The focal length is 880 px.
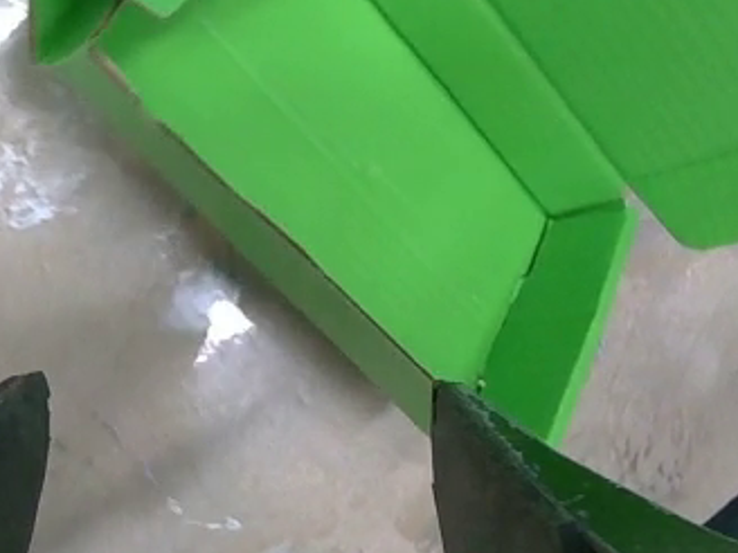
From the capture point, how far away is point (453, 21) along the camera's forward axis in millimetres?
210

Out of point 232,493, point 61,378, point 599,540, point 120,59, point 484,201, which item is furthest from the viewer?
point 484,201

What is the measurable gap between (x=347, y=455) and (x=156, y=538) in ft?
0.17

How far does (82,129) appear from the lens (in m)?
0.18

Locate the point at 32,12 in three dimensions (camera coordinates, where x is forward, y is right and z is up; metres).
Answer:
(0.146, -0.059, 0.046)

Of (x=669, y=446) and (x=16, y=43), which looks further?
(x=669, y=446)

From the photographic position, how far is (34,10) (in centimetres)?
14.6

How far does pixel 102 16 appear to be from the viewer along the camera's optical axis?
147 millimetres

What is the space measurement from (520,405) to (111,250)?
98 mm

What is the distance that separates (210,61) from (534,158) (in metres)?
0.09

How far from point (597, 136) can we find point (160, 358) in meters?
0.12

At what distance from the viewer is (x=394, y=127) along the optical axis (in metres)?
0.21

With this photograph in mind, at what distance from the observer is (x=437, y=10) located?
210 mm

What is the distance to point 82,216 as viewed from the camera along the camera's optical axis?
0.19 meters

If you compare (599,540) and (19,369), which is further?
(19,369)

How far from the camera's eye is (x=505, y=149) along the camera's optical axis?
9.16 inches

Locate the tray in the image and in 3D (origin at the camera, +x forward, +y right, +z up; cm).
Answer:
(338, 133), at (20.2, -0.7, 3.3)

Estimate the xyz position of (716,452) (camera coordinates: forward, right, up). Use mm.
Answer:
(285, 107, -55)
